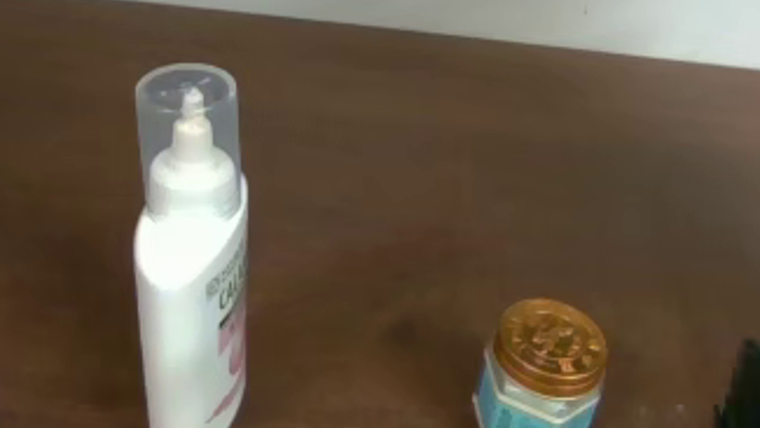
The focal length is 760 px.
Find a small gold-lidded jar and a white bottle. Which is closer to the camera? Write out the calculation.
Small gold-lidded jar: at (536, 396), depth ≈ 26.3 cm
White bottle: at (192, 221), depth ≈ 22.6 cm
Comparison: 22.6 < 26.3
Closer: white bottle
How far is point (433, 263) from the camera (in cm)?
38.0
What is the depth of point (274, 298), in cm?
34.8
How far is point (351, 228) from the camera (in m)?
0.396
